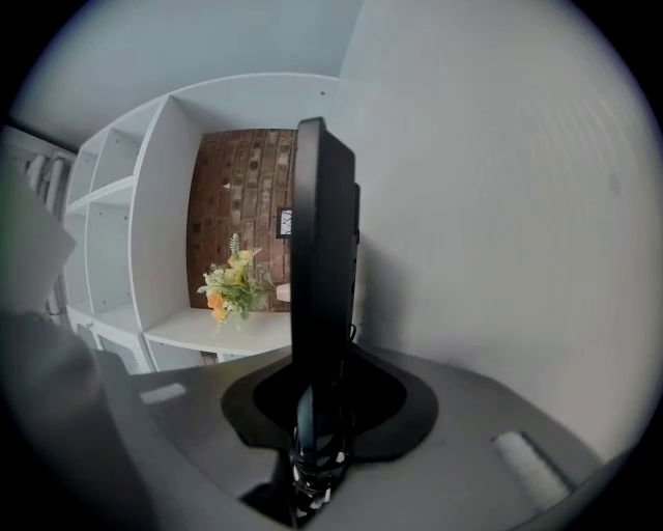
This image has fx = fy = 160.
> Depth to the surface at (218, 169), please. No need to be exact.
The estimated depth of the surface at (218, 169) from the camera is 0.50 m.
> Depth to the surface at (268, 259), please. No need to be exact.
The estimated depth of the surface at (268, 259) from the camera is 0.59 m.
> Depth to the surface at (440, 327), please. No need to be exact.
The estimated depth of the surface at (440, 327) from the camera is 0.06 m.
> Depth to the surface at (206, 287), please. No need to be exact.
The estimated depth of the surface at (206, 287) from the camera is 0.31 m.
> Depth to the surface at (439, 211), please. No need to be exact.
The estimated depth of the surface at (439, 211) from the camera is 0.06 m.
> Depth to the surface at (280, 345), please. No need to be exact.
The estimated depth of the surface at (280, 345) from the camera is 0.33 m.
